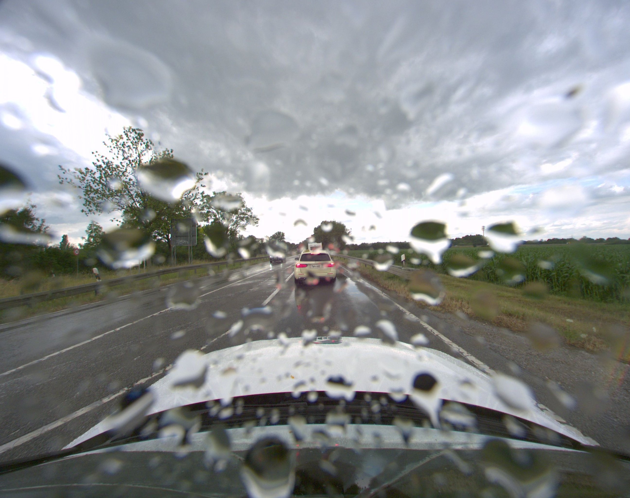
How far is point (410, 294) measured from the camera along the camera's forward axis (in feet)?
23.3

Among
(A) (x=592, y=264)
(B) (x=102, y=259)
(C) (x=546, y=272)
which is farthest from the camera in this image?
(B) (x=102, y=259)

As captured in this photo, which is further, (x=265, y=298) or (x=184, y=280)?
(x=184, y=280)

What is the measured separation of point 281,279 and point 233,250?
55.6 metres

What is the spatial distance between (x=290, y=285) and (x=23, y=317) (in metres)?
7.70

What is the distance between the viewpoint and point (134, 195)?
75.8ft

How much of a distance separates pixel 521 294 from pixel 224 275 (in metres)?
15.9

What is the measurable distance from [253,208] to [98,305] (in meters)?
33.5

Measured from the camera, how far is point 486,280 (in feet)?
47.9

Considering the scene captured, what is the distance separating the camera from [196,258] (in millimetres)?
57096

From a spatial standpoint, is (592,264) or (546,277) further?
(546,277)

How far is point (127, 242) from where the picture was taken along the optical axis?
34410mm

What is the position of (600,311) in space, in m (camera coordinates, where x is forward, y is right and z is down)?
(6.76, 8.07, 1.81)

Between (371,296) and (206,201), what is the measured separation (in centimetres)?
3327

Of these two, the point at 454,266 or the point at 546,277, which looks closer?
the point at 546,277

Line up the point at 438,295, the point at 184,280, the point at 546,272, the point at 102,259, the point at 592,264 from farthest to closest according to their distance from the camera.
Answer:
the point at 102,259, the point at 184,280, the point at 546,272, the point at 592,264, the point at 438,295

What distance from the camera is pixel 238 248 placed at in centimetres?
6664

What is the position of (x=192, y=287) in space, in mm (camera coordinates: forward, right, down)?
(10438, -5603, 1750)

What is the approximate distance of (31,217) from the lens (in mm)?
25183

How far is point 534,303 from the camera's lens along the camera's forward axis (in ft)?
25.5

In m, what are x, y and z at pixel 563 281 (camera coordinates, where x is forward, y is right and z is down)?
(9.92, 10.25, 1.41)

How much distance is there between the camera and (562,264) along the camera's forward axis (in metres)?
10.00

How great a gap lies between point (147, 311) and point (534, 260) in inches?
623
